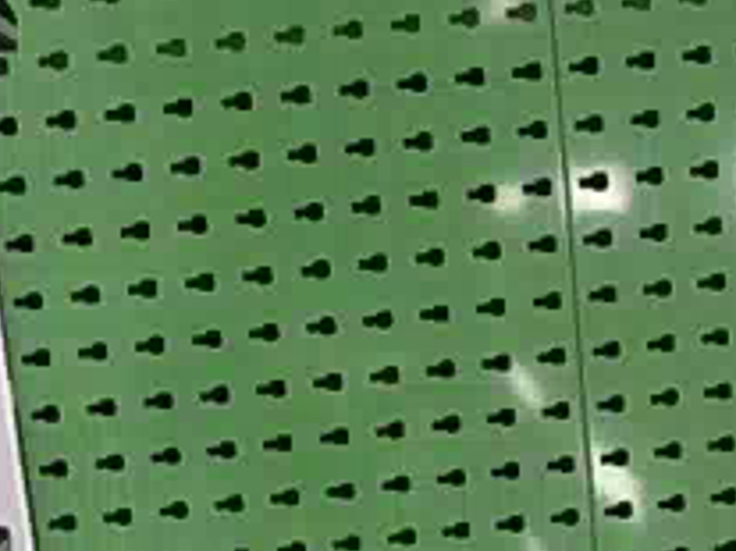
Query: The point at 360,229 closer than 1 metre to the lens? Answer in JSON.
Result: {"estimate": true}
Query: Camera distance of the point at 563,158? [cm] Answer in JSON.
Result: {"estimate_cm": 69.9}
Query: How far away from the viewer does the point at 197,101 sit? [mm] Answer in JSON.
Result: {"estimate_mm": 678}
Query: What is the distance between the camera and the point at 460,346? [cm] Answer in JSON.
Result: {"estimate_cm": 70.8}
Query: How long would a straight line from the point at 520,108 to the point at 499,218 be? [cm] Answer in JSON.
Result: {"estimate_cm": 10.1}
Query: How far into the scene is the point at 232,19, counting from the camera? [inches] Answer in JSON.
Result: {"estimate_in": 26.6}
